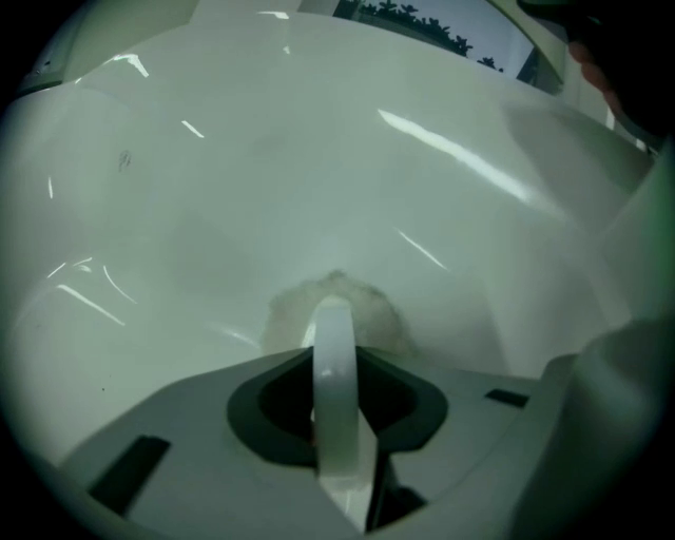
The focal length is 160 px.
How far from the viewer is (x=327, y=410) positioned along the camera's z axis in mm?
72

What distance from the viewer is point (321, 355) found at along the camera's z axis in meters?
0.09

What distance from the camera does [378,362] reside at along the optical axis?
0.08 meters

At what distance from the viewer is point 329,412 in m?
0.07
